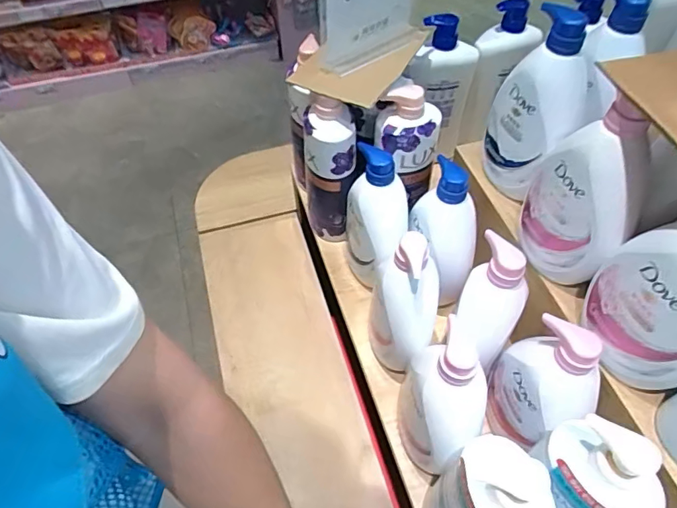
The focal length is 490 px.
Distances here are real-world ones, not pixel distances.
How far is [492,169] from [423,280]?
0.220 meters

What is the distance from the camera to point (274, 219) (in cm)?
98.2

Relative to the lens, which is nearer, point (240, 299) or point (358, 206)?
point (358, 206)

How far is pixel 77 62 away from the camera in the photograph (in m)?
2.389

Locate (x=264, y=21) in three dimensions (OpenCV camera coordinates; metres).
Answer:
(-0.391, -1.231, 2.588)

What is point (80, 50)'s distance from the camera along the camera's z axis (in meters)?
2.367

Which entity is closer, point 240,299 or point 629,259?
point 629,259

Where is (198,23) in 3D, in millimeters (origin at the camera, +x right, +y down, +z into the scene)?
(-686, -1125, 2384)

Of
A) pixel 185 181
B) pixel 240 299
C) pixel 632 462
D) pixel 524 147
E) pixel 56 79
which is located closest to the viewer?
pixel 632 462

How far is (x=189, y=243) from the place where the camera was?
201.9cm

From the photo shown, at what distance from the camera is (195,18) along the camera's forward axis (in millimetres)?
2359

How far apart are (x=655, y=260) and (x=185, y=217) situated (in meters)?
1.835

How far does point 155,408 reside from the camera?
1.101ft

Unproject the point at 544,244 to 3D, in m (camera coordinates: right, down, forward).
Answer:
(0.232, -0.011, 0.550)

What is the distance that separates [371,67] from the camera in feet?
2.153

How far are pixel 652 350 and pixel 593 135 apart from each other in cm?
20.5

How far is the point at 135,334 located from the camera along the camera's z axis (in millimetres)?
305

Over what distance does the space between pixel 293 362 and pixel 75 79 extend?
2.293 metres

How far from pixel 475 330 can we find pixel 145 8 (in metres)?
2.378

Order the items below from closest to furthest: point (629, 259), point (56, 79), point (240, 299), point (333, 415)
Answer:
point (629, 259) < point (333, 415) < point (240, 299) < point (56, 79)

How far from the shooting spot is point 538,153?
22.78 inches

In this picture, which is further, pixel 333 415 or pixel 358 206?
pixel 333 415

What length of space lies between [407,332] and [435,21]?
0.459 meters
